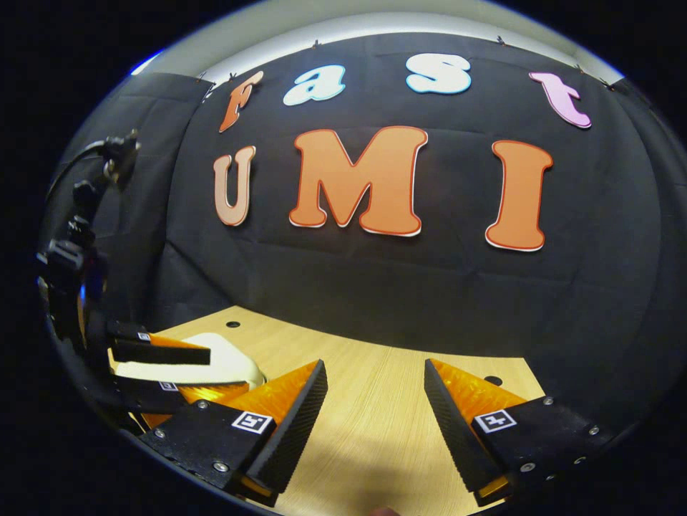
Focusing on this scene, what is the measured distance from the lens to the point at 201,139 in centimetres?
76.0

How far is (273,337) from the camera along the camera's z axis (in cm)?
66.1

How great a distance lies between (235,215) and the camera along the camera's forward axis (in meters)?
0.721

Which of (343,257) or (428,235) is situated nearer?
(428,235)

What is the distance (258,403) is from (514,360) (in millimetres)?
733

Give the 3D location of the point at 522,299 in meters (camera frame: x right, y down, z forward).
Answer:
(0.435, 0.116, 0.432)

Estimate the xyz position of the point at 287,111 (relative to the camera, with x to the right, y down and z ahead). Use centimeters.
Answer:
(-19.5, -51.5, 56.5)

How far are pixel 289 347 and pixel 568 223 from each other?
837 mm

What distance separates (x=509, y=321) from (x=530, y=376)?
219 millimetres

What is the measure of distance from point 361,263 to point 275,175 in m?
0.382

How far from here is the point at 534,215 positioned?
1.228 ft

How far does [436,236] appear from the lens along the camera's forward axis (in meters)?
0.483

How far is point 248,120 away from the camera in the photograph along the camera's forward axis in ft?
2.077

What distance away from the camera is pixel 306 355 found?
579 mm

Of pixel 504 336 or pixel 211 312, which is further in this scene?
pixel 211 312

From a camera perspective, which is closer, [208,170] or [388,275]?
[388,275]

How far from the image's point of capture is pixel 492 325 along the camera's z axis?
482 millimetres
